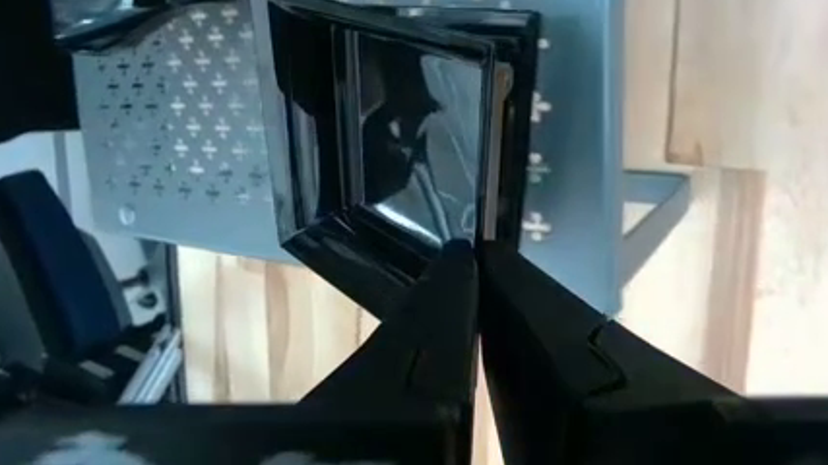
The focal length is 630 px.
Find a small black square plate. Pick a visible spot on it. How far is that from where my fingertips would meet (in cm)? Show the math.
Where the fingertips would meet: pixel (489, 273), depth ≈ 10.9 cm
Small black square plate: pixel (396, 84), depth ≈ 14.6 cm
Ahead = object depth - fingertip depth = 14.6 - 10.9 = 3.7 cm
Right of the fingertips ≈ -1.8 cm
Down from the fingertips ≈ -3.7 cm
Straight-line distance = sqrt(ahead^2 + right^2 + down^2) = sqrt(3.7^2 + (-1.8)^2 + (-3.7)^2) = 5.5 cm
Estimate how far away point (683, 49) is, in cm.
28.4
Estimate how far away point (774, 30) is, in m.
0.264
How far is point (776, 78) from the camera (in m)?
0.266
